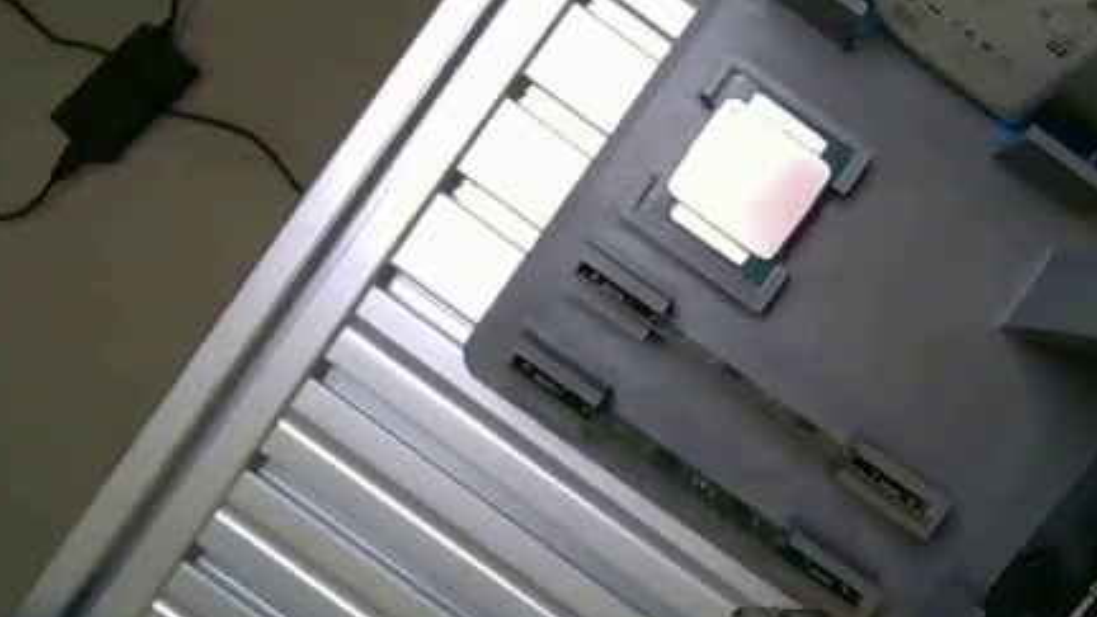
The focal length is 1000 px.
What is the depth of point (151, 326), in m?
1.199
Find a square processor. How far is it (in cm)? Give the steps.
Pixel: (747, 176)
Opposite edges: (691, 145), (803, 219)
Apparent size = sqrt((803 - 691)^2 + (219 - 145)^2) = 134 px
Physical size: about 4.3 cm
Distance from the camera = focal length * physical size / apparent size = 1000 * 4.3 / 134 = 32.1 cm
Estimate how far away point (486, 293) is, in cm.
34.5
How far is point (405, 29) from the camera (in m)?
1.167
